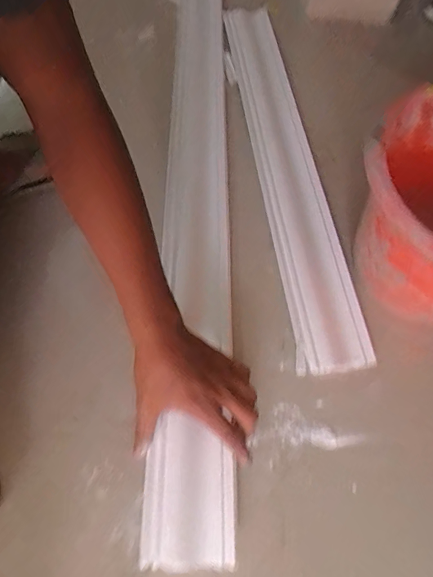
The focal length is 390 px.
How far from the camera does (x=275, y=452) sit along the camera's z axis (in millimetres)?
445

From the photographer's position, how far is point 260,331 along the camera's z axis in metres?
0.506

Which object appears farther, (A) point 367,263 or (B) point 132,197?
(A) point 367,263

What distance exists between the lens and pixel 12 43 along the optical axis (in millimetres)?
311

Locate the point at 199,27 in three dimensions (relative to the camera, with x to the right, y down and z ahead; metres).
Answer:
(-0.039, -0.586, 0.854)

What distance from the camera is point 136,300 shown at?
0.387m

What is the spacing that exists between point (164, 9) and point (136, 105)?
0.335m

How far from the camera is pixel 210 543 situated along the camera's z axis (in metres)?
0.383

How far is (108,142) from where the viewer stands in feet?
1.193

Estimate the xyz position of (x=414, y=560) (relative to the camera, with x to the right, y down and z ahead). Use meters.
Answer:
(0.202, 0.277, 0.408)

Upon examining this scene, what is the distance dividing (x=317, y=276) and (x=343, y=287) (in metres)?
0.038

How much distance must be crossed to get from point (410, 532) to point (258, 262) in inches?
13.98

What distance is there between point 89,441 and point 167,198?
0.360m

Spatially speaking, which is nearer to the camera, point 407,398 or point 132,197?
point 132,197

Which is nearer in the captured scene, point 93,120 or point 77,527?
point 93,120

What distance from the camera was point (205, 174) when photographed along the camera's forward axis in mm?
606

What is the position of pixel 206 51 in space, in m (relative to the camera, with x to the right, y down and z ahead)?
(-0.020, -0.501, 0.805)

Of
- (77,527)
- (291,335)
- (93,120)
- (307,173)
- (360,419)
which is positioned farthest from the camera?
(307,173)

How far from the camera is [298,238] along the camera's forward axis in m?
0.570

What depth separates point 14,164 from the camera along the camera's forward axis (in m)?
0.596

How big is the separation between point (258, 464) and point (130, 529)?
0.146 m

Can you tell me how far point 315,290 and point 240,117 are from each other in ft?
1.202

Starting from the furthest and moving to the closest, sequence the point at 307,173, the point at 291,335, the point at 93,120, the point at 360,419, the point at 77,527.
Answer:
the point at 307,173 → the point at 291,335 → the point at 360,419 → the point at 77,527 → the point at 93,120
